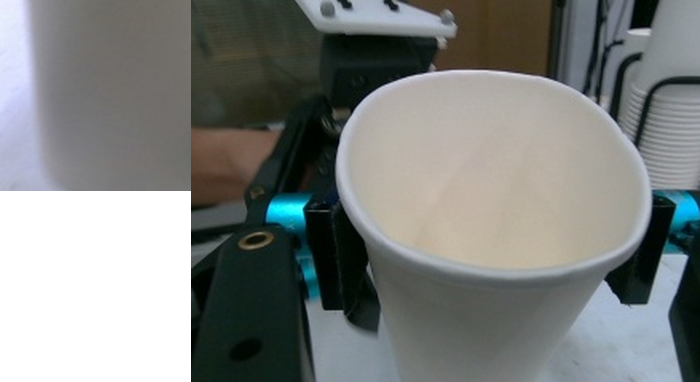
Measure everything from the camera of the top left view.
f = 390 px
- How far back from the lens is the paper cup seen at (150, 52)? Roughly is fine.
- 9cm
- Compute the depth of pixel (170, 100) in camera coordinates. Roughly is fine.
- 10cm
- What depth does the camera see pixel (165, 42) at? Roughly is fine.
- 9cm
- Depth estimate for pixel (4, 52), please. Roughly is fine.
- 33cm
- What distance separates pixel (120, 0) from the camera? Roughly is fine.
- 9cm
- How far is pixel (120, 16) to pixel (4, 52)? Roughly is fine.
- 25cm
